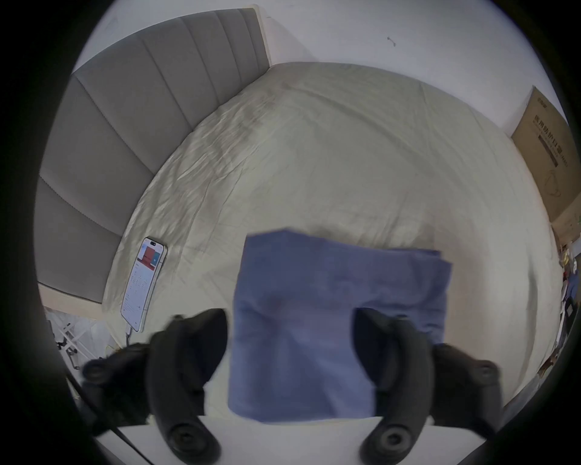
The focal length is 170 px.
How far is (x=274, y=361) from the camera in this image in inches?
5.93

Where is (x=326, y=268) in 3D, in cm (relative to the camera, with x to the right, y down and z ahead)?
(3.8, 3.8, 17.6)

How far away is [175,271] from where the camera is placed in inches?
8.19

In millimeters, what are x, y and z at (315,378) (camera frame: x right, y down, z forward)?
(26, 155, 139)

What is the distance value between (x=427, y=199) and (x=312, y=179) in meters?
0.179

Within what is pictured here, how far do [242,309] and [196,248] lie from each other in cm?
11.2

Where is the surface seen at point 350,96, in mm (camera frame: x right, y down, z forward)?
(154, -357, 336)

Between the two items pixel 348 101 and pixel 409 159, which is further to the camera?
pixel 348 101

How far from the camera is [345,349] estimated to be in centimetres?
14.7

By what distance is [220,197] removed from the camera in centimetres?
24.6

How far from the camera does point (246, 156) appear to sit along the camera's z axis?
0.275 meters

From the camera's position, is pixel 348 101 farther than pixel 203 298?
Yes

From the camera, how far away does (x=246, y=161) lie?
27.0 centimetres

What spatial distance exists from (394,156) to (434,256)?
0.175 m

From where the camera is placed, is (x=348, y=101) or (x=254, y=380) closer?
(x=254, y=380)

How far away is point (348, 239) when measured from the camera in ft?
0.642

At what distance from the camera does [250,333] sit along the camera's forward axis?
0.529 ft

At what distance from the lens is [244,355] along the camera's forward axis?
15.2 centimetres

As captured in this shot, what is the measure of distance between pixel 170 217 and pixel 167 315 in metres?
0.160

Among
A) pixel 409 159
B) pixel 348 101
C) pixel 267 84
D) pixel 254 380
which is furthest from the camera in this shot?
pixel 267 84

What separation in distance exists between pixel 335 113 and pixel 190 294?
423mm

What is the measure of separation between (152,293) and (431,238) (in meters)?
0.412

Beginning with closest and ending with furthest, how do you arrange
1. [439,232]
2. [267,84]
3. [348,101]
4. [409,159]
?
[439,232]
[409,159]
[348,101]
[267,84]
